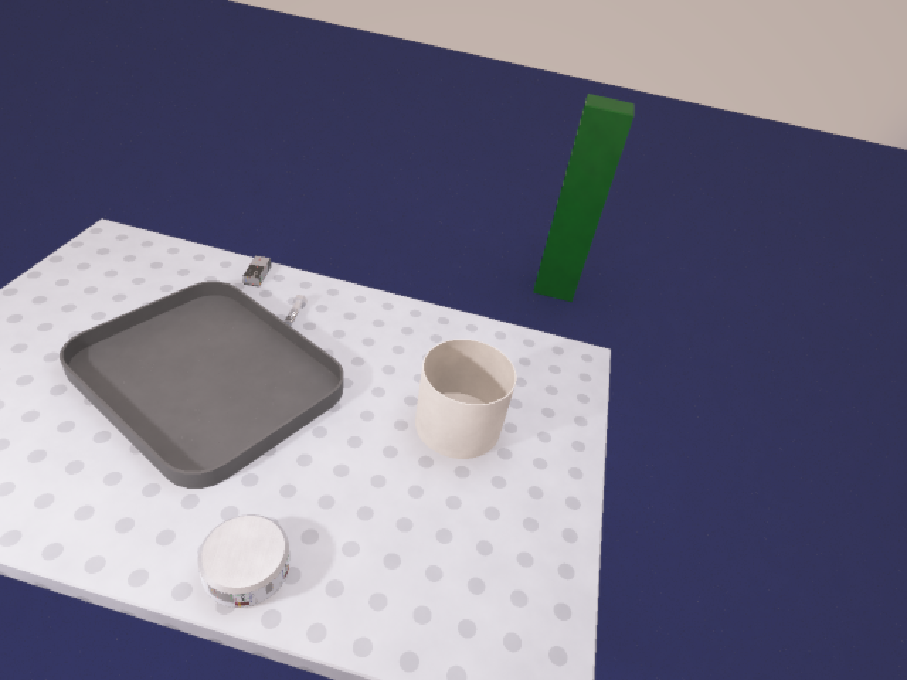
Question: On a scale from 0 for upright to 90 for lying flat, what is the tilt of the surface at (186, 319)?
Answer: 90 degrees.

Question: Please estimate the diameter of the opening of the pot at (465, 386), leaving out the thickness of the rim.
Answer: 112 millimeters.

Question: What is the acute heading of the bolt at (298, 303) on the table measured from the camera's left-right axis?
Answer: 82 degrees.

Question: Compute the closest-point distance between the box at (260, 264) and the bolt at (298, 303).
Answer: 67 millimeters.

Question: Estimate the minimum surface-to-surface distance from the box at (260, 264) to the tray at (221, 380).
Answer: 37 millimeters.

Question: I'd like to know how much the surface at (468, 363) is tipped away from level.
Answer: 89 degrees.

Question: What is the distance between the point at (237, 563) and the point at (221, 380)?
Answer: 286 millimeters.

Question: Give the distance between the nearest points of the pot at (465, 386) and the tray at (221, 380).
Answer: 102 millimeters.

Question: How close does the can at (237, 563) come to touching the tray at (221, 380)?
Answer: 69 millimeters.

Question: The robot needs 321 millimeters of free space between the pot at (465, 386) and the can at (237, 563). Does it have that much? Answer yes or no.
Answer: No.

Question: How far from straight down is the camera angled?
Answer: 50 degrees.

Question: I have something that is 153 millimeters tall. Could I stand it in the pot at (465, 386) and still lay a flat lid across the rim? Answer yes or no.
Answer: No.

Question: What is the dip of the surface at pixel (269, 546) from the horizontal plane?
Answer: 0 degrees.

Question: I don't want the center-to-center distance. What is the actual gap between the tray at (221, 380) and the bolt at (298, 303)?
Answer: 11 millimeters.

